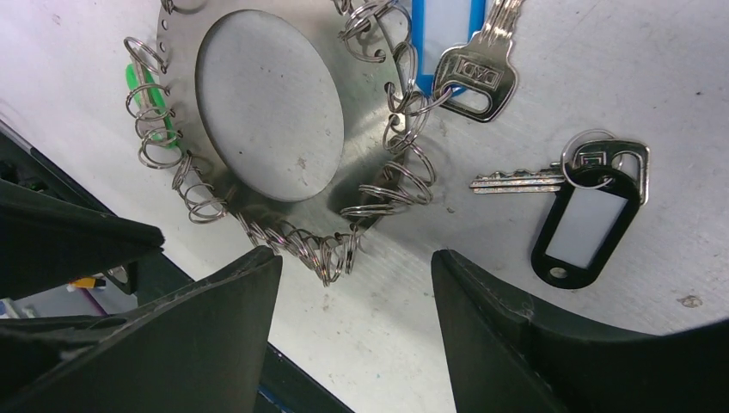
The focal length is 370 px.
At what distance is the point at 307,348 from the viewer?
244 mm

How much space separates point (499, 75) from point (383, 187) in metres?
0.062

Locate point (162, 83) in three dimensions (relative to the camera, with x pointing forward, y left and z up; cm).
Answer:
(19.8, 10.7, 6.5)

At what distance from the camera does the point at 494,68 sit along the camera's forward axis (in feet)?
0.381

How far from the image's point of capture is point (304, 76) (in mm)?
153

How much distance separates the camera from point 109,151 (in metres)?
0.259

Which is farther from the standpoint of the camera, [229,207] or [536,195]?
[229,207]

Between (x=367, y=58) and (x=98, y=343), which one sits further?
(x=367, y=58)

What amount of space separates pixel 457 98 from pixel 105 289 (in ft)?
1.353

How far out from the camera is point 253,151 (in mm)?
187

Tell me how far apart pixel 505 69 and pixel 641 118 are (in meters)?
0.040

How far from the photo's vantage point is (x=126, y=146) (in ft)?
0.806

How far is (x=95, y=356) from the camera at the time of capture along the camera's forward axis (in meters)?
0.047

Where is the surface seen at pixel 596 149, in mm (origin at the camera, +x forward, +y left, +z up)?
(111, -70, 17)

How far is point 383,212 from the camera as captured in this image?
0.536 feet

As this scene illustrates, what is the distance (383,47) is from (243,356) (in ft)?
0.358

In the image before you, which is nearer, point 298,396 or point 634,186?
point 634,186
